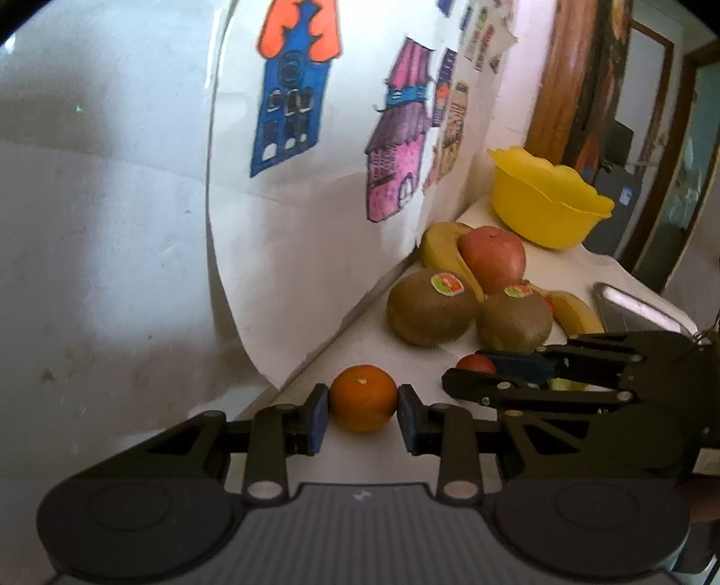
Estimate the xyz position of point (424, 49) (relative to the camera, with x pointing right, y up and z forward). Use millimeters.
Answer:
(36, 152, 148)

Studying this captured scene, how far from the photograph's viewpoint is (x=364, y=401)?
13.4 centimetres

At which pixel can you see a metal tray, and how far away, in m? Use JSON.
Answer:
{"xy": [638, 306], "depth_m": 0.345}

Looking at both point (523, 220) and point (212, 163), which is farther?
point (523, 220)

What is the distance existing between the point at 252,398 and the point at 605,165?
5.374 feet

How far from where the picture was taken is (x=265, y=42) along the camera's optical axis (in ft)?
0.233

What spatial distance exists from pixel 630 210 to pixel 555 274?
68.90 inches

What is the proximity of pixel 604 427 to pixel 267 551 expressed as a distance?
0.117m

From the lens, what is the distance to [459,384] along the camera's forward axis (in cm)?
17.4

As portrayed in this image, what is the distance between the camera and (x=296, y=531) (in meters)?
0.047

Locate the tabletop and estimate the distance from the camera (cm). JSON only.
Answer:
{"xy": [567, 266], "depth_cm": 41.0}

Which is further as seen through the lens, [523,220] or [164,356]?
[523,220]

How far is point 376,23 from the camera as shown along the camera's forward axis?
4.11 inches

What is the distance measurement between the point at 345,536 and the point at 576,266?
19.66 inches

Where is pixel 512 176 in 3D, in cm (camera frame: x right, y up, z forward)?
(20.0, 17.9, 39.0)

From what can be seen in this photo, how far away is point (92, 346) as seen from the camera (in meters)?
0.067

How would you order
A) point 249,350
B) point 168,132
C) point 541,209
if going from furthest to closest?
point 541,209, point 249,350, point 168,132

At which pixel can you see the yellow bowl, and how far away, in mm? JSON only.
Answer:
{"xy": [546, 202], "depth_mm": 374}

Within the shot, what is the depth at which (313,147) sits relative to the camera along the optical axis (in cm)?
11.8

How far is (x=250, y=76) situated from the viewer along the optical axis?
0.246ft
